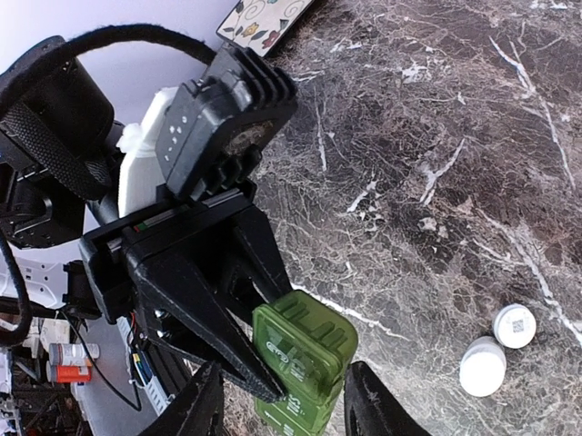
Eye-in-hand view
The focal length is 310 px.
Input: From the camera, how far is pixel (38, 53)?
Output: It's 4.6 in away.
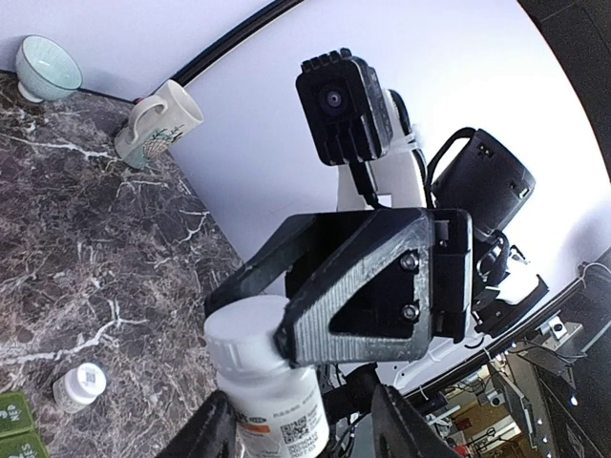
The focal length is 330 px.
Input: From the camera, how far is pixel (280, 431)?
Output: It's 3.5 in away.
